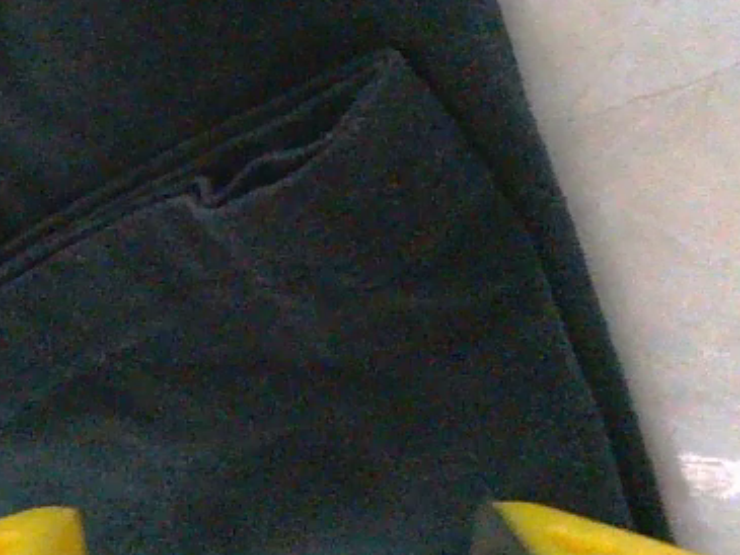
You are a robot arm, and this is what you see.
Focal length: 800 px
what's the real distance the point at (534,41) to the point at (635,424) 6.5 centimeters.
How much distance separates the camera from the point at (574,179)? 12.7 centimeters.
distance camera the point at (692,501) 14.4 centimeters.
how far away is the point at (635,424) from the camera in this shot 14.0 centimeters.
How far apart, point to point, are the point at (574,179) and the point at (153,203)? 7.3 centimeters.
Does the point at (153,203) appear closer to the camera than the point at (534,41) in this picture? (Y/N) N.
